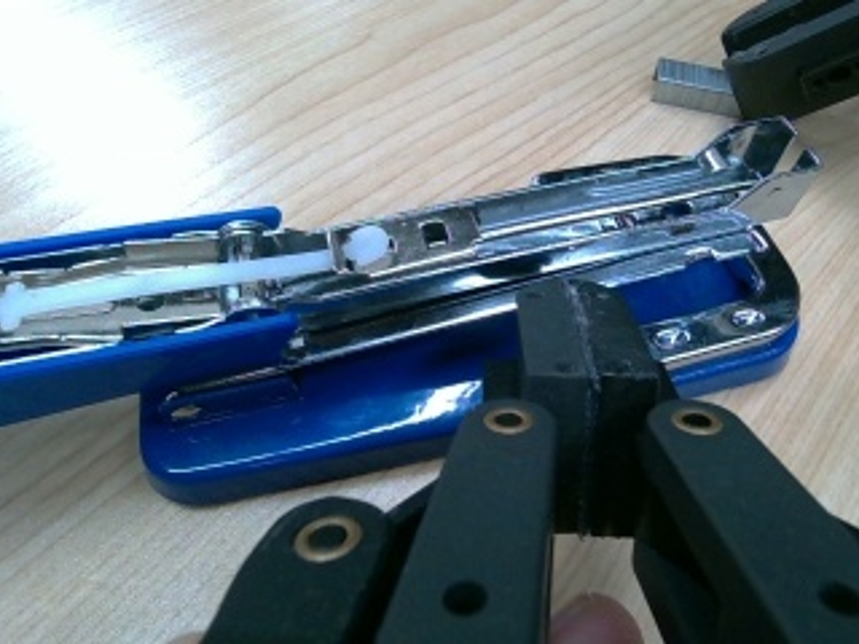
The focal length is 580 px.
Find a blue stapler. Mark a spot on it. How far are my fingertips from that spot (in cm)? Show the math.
Where the fingertips would meet: at (559, 332), depth ~ 11.2 cm
Blue stapler: at (299, 344), depth ~ 9.8 cm
Ahead = object depth - fingertip depth = 9.8 - 11.2 = -1.4 cm
Right of the fingertips ~ -4.5 cm
Down from the fingertips ~ 0.2 cm
Total distance = sqrt(ahead**2 + right**2 + down**2) = sqrt((-1.4)**2 + (-4.5)**2 + 0.2**2) = 4.7 cm
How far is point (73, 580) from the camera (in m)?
0.095
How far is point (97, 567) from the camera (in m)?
0.096
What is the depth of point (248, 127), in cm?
16.0
